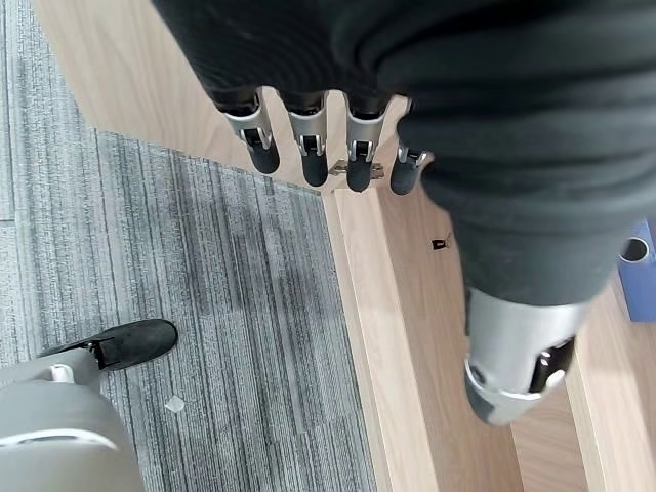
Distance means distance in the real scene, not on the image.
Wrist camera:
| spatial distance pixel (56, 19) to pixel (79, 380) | 36cm. |
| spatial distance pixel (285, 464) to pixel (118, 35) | 67cm. |
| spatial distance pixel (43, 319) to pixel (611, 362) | 72cm. |
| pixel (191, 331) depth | 55cm. |
